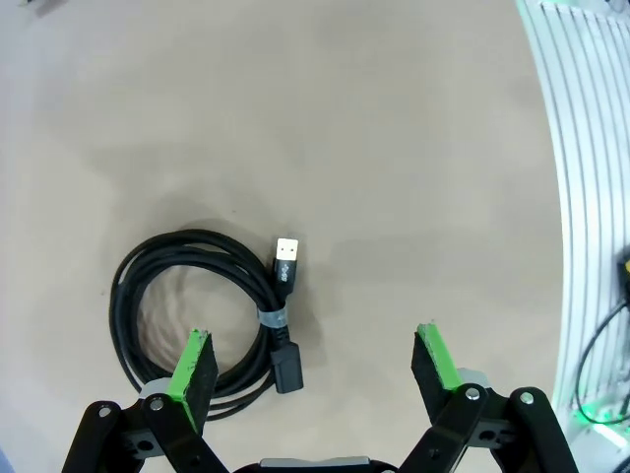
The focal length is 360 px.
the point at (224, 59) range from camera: 8.2 inches.
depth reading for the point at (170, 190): 8.7 inches.
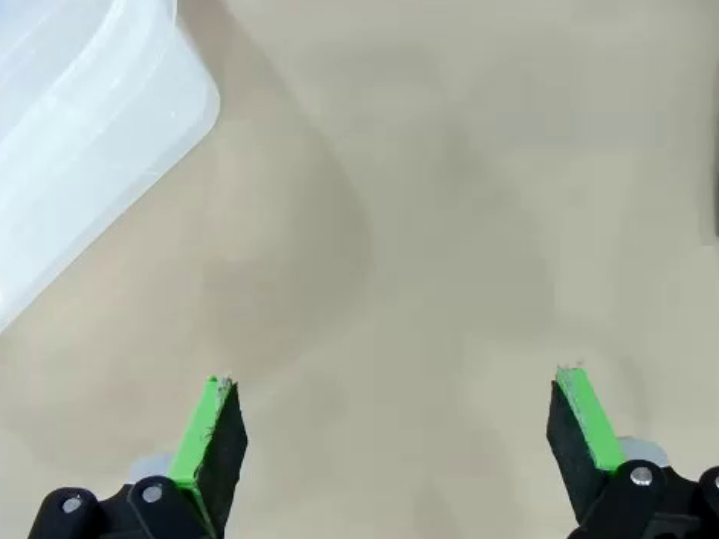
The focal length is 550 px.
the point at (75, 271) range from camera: 10.9 inches.
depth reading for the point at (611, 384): 8.8 inches.
